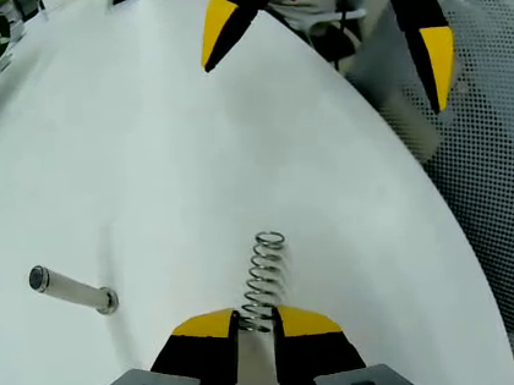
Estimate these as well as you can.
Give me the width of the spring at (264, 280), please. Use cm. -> 1.9 cm
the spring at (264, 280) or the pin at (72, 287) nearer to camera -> The pin
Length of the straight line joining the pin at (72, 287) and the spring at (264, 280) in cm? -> 9.8 cm
